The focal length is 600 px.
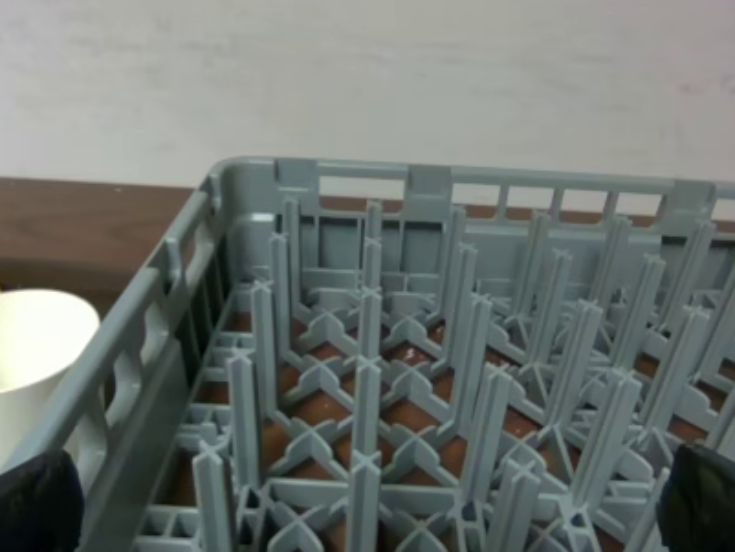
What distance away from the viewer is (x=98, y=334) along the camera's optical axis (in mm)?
236

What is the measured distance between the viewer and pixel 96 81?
56.0 centimetres

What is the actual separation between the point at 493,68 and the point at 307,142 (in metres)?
0.187

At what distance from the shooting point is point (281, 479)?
28.8 centimetres

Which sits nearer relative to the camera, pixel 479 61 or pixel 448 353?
pixel 448 353

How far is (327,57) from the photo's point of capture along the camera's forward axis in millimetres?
542

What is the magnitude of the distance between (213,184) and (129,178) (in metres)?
0.261

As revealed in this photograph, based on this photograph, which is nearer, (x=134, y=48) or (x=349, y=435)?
(x=349, y=435)

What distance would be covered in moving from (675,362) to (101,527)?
280 mm

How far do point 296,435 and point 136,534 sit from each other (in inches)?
3.65

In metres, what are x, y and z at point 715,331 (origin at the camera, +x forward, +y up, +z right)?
(0.367, -0.034, 0.215)

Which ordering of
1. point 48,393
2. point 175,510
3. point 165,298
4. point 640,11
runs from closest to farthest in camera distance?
point 48,393 → point 175,510 → point 165,298 → point 640,11

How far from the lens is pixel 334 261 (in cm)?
46.1

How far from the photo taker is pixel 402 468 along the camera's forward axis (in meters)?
0.303

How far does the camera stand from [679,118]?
22.03 inches

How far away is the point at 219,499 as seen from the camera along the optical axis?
20.7 centimetres

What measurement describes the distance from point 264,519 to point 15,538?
0.204 meters

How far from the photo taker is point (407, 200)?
43.4 cm

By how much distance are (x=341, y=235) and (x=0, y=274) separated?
26.3cm

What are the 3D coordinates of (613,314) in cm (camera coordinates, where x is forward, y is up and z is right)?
(43.3, -2.8, 17.8)

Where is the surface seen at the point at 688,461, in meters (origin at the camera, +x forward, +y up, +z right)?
(0.090, -0.028, 0.048)

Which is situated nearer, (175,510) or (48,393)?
(48,393)

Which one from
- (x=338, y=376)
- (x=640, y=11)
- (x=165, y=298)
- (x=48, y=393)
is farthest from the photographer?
(x=640, y=11)
